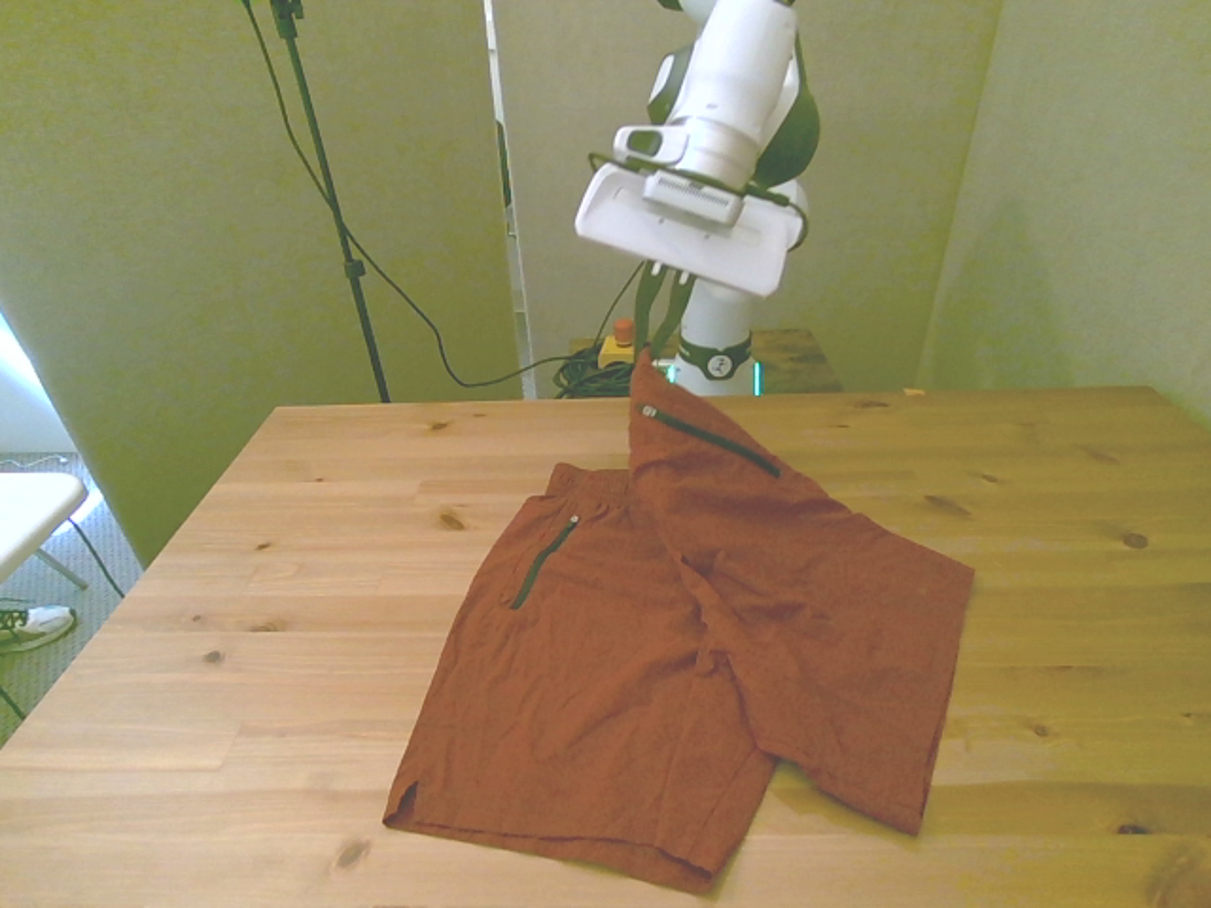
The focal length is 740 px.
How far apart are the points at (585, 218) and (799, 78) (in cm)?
30.7
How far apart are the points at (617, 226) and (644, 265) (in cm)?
4.4
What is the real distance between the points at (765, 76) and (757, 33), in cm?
3.5
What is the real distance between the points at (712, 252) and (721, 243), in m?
0.012
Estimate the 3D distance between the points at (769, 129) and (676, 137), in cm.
13.5
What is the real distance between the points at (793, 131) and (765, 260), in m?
0.162
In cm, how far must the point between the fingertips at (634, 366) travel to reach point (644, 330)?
3.7
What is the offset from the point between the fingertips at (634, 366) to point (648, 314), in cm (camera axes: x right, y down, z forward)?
1.2, -4.7, -1.8
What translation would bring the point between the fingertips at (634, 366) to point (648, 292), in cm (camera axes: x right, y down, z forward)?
1.2, -6.8, -2.0
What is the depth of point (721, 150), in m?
0.657
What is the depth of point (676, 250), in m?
0.693
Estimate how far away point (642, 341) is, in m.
0.713
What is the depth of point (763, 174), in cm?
77.2
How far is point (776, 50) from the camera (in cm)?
65.6
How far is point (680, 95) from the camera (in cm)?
68.1
